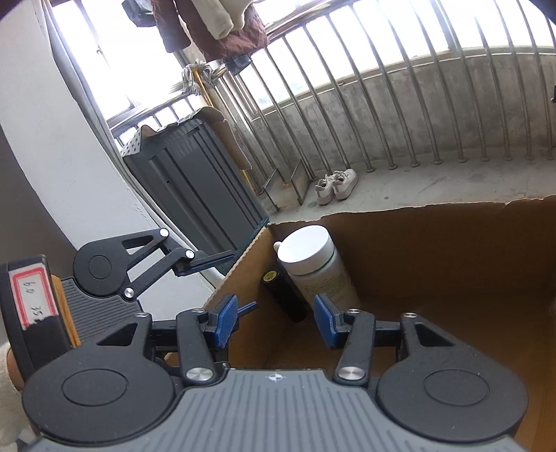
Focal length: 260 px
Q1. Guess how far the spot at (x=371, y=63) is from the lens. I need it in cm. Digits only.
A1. 100.9

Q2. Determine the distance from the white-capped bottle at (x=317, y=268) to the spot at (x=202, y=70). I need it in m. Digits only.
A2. 1.715

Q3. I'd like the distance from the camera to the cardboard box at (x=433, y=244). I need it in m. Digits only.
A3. 0.187

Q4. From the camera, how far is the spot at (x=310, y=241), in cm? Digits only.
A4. 22.4

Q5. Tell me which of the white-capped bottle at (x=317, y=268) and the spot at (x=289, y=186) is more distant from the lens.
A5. spot at (x=289, y=186)

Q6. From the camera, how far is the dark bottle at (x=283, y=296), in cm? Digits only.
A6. 26.8

